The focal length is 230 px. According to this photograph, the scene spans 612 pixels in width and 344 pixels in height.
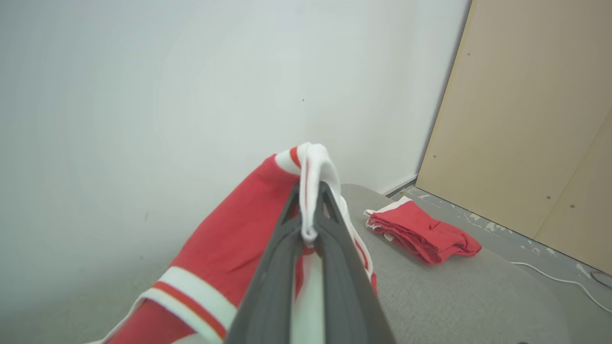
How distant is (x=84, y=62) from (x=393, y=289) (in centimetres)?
56.6

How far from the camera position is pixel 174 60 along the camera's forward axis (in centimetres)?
39.5

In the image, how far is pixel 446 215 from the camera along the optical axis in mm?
1129

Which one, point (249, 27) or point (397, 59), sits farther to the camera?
point (397, 59)

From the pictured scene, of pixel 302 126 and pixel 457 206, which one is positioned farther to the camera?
pixel 457 206

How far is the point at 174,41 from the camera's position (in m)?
0.384

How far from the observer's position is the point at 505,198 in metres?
1.037

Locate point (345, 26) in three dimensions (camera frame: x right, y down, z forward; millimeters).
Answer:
(105, -416, 603)

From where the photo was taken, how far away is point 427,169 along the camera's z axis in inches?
49.41

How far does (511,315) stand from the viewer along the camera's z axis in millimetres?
328

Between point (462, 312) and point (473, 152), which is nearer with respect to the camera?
point (462, 312)

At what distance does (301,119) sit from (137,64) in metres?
0.376

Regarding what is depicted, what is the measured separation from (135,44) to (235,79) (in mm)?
177

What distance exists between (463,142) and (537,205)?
0.406 meters

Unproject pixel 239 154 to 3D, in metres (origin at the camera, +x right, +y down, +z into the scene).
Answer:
(-0.159, -0.067, 0.548)

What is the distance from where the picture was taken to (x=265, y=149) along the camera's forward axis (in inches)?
23.31

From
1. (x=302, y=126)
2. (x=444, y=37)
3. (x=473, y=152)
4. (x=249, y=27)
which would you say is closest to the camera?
(x=249, y=27)

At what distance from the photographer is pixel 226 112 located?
0.492 m

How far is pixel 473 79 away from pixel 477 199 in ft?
1.877

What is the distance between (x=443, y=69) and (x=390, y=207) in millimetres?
925

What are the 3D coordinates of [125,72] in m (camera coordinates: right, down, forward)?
(-0.291, -0.177, 0.357)

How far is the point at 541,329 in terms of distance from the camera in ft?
1.031

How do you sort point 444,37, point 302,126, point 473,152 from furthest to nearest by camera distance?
point 473,152 > point 444,37 > point 302,126
